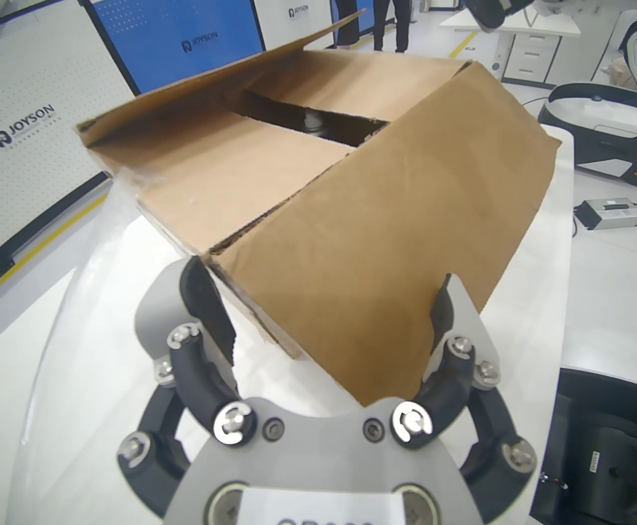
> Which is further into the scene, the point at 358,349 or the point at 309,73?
The point at 309,73.
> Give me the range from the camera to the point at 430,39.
333.6 centimeters.
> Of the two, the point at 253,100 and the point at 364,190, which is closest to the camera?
The point at 364,190.
